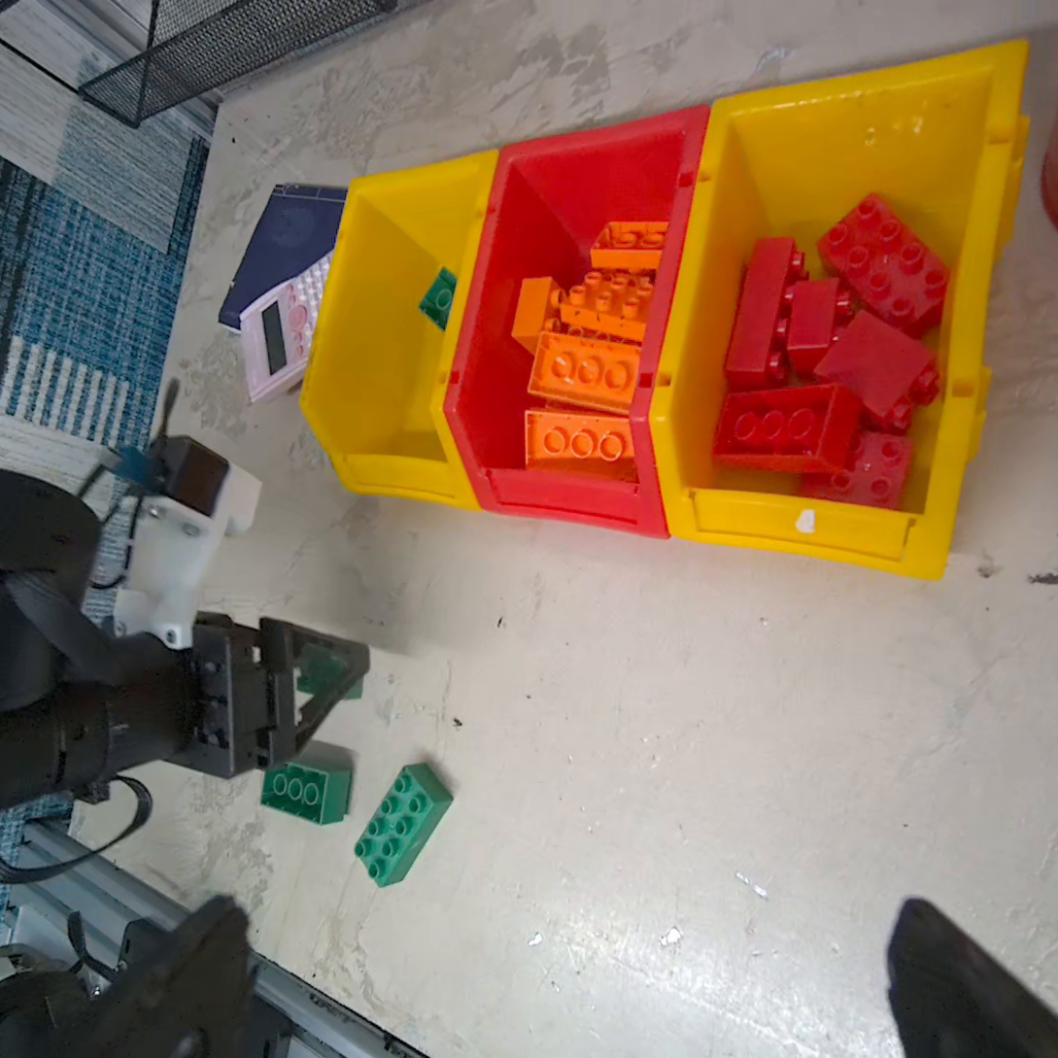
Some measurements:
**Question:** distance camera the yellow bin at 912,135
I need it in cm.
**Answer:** Approximately 27.5 centimetres.

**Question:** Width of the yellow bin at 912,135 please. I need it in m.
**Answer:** Looks like 0.121 metres.

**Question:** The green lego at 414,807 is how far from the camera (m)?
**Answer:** Roughly 0.392 metres.

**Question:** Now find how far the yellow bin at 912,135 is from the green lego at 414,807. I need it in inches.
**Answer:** Around 15.8 inches.

